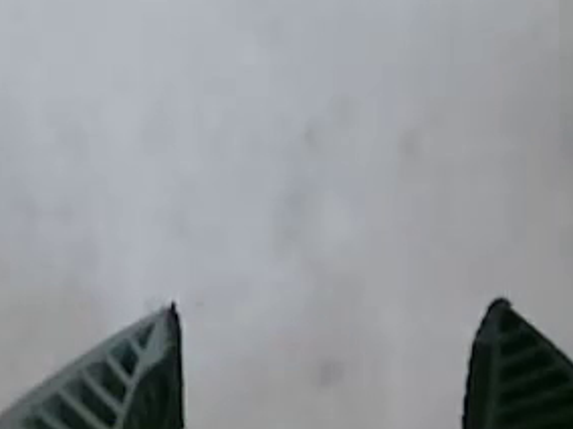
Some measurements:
please estimate depth for the spot at pixel (202, 282)
Give it in centimetres. The z-distance from the camera to the spot at pixel (202, 282) is 18.6 centimetres.
How far away does the spot at pixel (212, 337) sit from the point where this was shot, in centimetres? From the viewpoint of this photo, the spot at pixel (212, 337) is 18.2 centimetres away.
How far into the scene is the spot at pixel (571, 289), counting from the camera, in centimetres? From the lens, the spot at pixel (571, 289) is about 16.7 centimetres away.
Estimate the camera's range to the spot at pixel (386, 365). Give it in centimetres. From the lens, the spot at pixel (386, 365) is about 17.2 centimetres away.
Please compute the straight-line distance between the spot at pixel (571, 289) and the spot at pixel (212, 337). Give it in centimetres. Going straight from the spot at pixel (571, 289) to the spot at pixel (212, 337) covers 6.8 centimetres.
